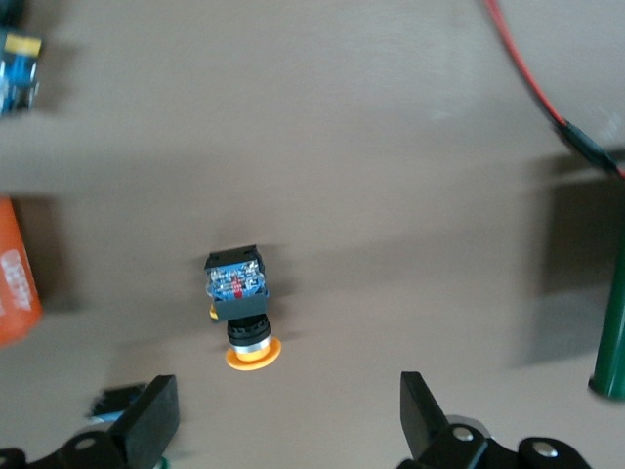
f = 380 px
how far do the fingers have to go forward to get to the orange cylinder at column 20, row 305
The orange cylinder at column 20, row 305 is 57 mm ahead.
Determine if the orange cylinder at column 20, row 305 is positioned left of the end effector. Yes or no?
yes
